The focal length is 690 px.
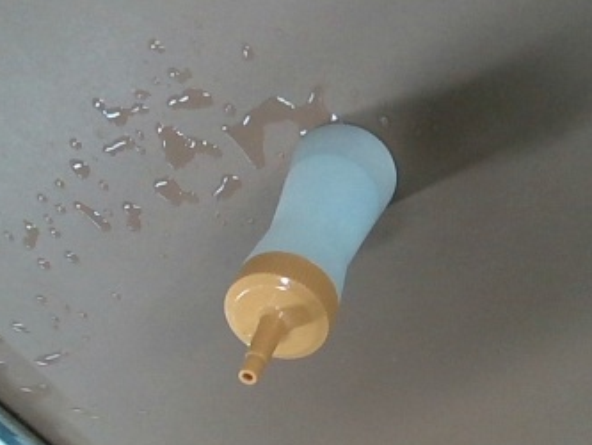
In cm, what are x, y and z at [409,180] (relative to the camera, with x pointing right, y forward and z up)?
(7.5, 45.1, 2.7)

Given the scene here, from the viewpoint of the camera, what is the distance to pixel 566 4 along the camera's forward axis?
0.369 m

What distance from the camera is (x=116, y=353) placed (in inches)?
24.41

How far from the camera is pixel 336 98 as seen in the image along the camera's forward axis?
0.437 meters

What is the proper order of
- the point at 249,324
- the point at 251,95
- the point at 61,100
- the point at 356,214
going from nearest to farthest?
the point at 249,324 < the point at 356,214 < the point at 251,95 < the point at 61,100

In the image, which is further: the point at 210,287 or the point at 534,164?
the point at 210,287

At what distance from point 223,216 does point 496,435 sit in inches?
11.21

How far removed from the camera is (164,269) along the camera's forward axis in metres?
0.551

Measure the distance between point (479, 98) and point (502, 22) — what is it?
0.153 feet

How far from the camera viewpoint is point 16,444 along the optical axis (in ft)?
2.263

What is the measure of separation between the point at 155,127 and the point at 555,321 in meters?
0.312

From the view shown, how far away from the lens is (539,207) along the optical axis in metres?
0.434

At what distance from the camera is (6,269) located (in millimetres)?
601

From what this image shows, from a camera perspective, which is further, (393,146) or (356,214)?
(393,146)

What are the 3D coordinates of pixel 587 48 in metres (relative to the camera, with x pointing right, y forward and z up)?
(0.162, 0.377, 0.096)

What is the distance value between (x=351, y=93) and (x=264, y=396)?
0.960 feet

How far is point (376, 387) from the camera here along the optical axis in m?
0.556

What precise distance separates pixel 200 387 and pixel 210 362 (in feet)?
0.117

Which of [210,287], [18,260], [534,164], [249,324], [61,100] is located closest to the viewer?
[249,324]

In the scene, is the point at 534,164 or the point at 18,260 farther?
the point at 18,260

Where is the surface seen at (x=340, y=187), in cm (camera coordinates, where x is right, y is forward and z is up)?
(2.6, 39.1, 1.9)

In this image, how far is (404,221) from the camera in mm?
468

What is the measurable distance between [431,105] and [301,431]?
1.082 feet
